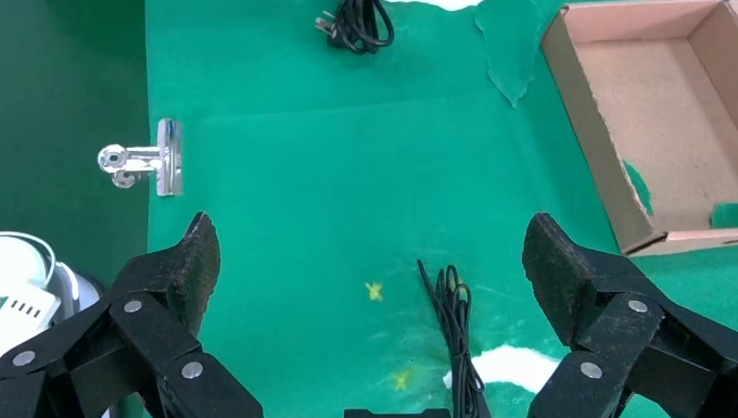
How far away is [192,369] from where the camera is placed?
0.080 metres

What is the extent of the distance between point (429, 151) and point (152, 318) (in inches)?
14.25

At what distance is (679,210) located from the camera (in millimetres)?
444

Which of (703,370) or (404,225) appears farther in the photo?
(404,225)

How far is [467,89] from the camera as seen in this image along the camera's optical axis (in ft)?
1.536

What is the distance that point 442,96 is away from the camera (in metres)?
0.461

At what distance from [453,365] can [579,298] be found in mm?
258

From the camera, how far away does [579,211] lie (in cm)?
42.9

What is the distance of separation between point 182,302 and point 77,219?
0.321 m

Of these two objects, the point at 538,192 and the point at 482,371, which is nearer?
the point at 482,371

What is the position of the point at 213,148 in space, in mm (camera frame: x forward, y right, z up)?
(407, -137, 54)

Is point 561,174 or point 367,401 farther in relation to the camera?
point 561,174

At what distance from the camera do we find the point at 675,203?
1.465 ft

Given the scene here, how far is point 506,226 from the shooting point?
41.3cm

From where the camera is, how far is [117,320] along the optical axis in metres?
0.093

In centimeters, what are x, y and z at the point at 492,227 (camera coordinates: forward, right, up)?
(41.2, 10.4, -1.5)

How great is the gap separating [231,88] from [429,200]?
21.0 centimetres
